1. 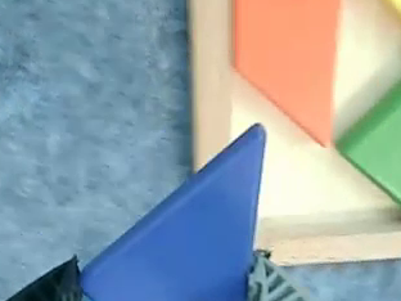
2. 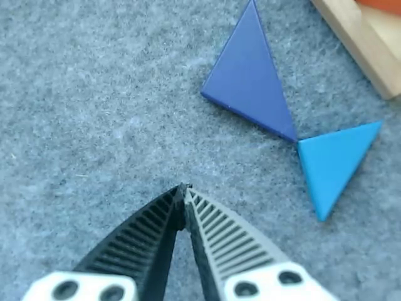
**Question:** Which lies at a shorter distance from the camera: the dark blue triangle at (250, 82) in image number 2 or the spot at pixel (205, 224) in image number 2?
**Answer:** the spot at pixel (205, 224) in image number 2

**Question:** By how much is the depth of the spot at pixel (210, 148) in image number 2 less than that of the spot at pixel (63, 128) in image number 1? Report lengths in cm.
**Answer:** 2.9 cm

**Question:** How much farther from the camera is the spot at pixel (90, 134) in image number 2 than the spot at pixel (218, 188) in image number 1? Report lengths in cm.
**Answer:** 3.1 cm

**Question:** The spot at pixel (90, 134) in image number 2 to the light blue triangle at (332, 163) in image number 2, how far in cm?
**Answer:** about 11.3 cm

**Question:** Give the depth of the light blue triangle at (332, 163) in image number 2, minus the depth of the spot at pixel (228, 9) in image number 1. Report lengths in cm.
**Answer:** -3.5 cm

